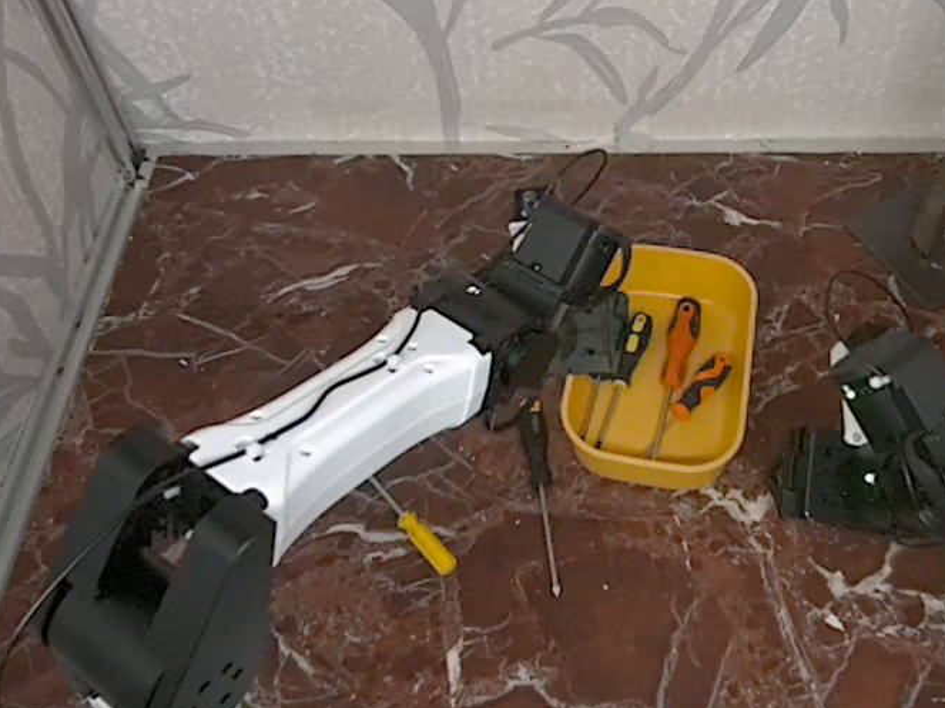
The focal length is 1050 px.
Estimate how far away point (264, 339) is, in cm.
106.5
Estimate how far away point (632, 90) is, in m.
1.22
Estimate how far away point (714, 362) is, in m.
1.02
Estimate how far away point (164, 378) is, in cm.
104.3
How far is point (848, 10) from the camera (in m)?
1.14
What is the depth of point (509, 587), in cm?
89.7
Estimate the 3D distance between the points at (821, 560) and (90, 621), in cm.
62.1
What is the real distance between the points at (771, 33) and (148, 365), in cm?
74.1
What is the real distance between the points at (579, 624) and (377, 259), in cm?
44.7
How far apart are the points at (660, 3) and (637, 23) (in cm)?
3.5
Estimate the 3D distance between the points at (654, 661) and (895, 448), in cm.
33.8
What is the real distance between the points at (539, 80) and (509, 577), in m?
0.56
